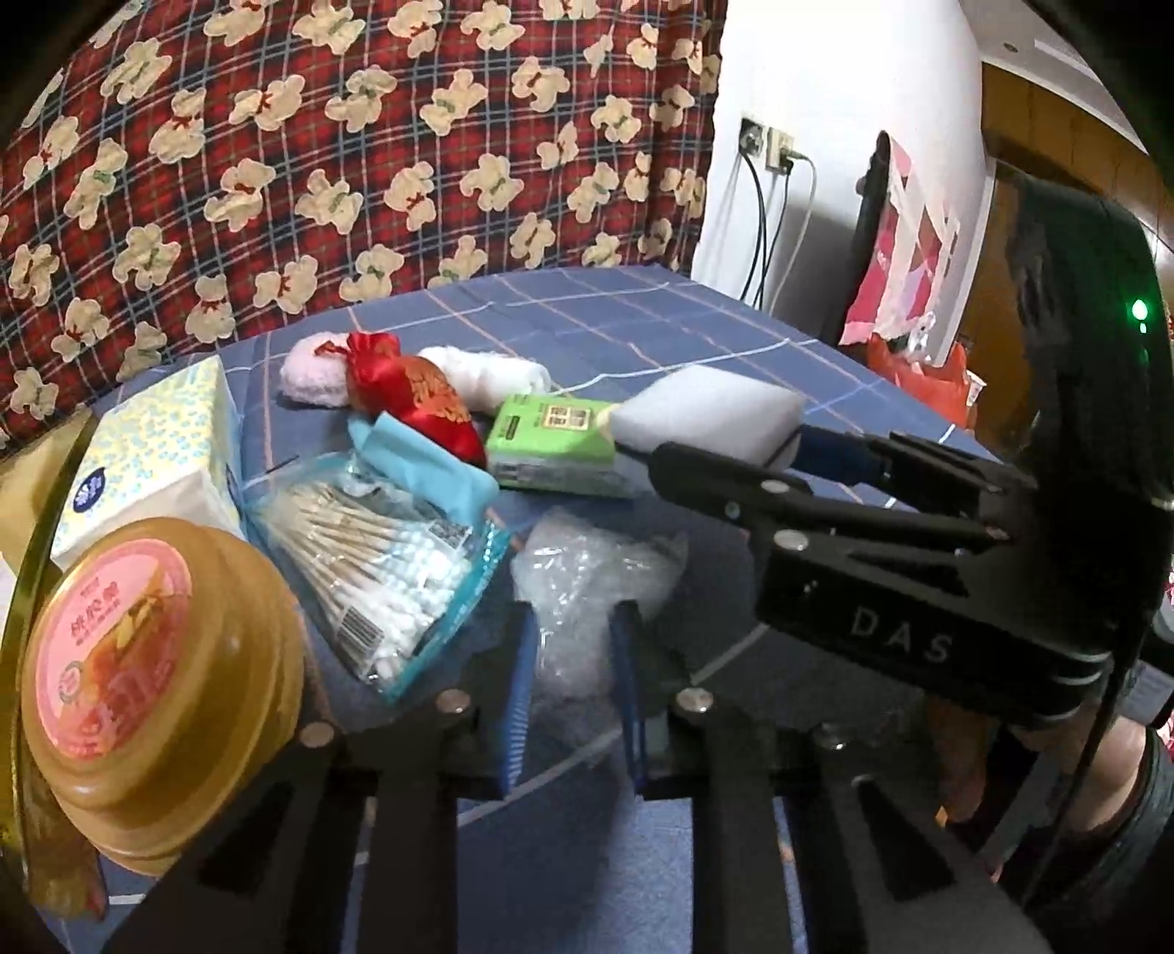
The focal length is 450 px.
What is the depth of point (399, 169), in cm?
34.9
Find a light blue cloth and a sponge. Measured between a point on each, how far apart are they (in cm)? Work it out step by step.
Light blue cloth: at (430, 473), depth ≈ 16.4 cm
Sponge: at (704, 418), depth ≈ 14.3 cm
Offset in the image plane ≈ 9.9 cm
Depth offset = 16.4 - 14.3 = 2.1 cm
Distance = sqrt(offset in the image plane^2 + depth offset^2) = sqrt(9.9^2 + 2.1^2) = 10.1 cm
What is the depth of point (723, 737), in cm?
6.4
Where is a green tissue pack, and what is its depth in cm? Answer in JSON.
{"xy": [555, 439], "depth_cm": 19.1}
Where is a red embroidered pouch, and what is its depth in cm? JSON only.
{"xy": [412, 392], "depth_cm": 17.4}
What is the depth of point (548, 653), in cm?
11.8
